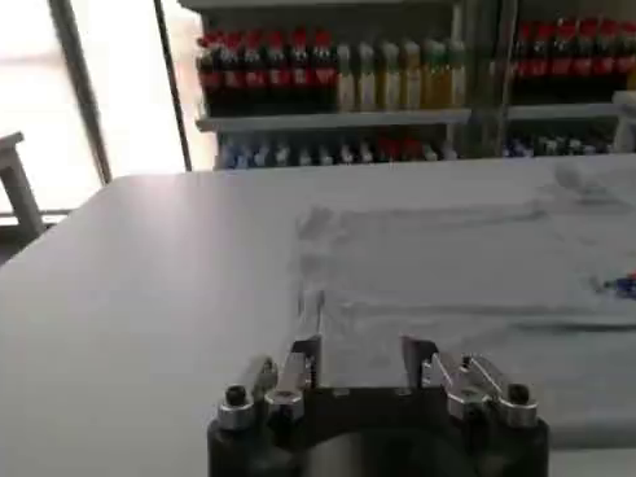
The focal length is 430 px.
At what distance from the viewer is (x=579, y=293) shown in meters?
0.355

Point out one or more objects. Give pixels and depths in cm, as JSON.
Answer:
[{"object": "shirt", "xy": [492, 280], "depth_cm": 38.1}]

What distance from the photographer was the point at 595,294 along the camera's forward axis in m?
0.352

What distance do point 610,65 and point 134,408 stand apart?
63.83 inches

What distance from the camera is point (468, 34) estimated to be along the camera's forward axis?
1.608m

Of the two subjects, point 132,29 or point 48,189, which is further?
point 48,189

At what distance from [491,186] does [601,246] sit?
7.42 inches

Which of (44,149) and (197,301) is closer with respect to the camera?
(197,301)

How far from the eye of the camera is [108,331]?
0.350 m

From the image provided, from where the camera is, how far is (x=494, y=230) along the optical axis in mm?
473

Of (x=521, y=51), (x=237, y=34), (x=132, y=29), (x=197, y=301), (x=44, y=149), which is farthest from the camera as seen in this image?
(x=44, y=149)

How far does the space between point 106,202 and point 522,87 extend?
1.305 meters

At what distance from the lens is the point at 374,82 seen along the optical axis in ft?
4.453

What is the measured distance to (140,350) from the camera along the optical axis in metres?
0.327

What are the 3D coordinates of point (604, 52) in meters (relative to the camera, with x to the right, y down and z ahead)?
(0.907, -0.589, 1.309)

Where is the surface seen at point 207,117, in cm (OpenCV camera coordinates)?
(-35.6, -39.3, 141.2)

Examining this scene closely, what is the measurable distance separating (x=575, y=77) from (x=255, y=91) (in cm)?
103.1

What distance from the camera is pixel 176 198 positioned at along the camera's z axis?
60.5 centimetres
